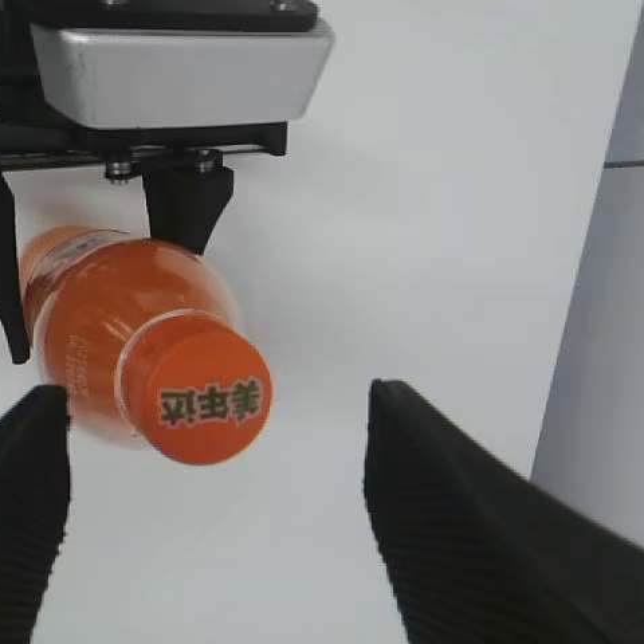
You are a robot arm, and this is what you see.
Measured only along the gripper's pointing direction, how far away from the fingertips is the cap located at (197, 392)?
Approx. 14 millimeters
